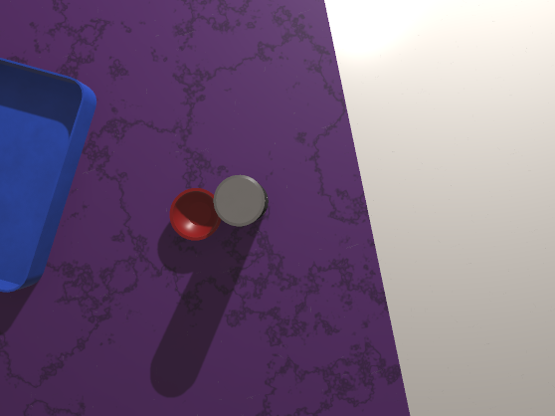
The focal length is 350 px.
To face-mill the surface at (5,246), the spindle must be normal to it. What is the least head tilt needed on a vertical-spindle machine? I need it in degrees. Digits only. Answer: 0
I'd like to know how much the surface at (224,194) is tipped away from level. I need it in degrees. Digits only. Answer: 0
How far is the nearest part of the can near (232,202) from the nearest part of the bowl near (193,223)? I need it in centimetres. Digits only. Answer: 0.7
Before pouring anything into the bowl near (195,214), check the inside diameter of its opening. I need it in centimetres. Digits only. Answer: 7.1
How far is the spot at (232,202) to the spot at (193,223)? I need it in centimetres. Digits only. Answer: 14.6
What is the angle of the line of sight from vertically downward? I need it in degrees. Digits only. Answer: 1
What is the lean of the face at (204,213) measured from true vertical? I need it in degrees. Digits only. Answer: 90
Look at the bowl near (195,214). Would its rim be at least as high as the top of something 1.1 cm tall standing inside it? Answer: yes
